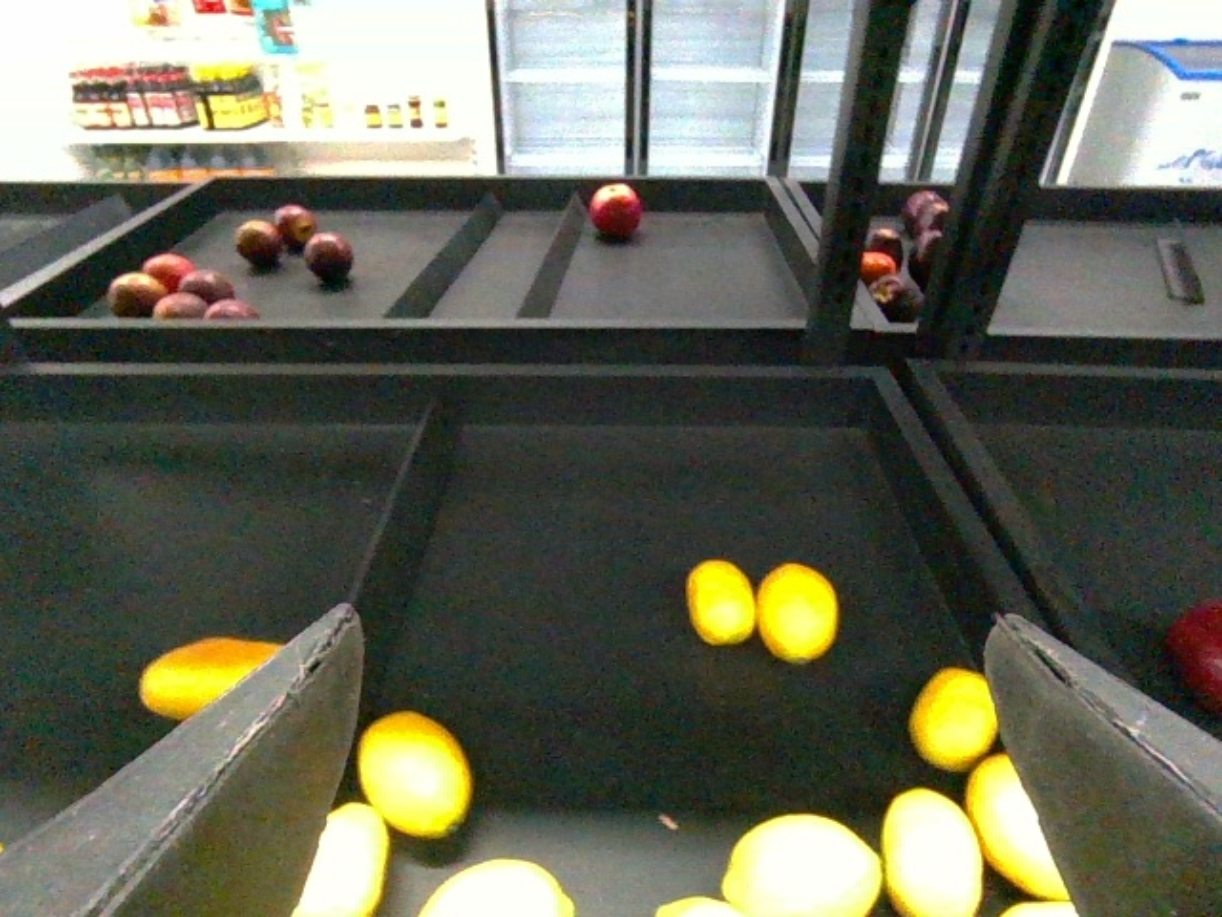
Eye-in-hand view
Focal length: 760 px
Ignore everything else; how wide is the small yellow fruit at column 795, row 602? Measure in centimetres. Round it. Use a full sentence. To fit around the small yellow fruit at column 795, row 602, the fingers should spread 6 centimeters.
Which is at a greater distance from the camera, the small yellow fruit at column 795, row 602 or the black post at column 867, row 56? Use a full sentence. Of the small yellow fruit at column 795, row 602 and the black post at column 867, row 56, the more distant from the viewpoint is the black post.
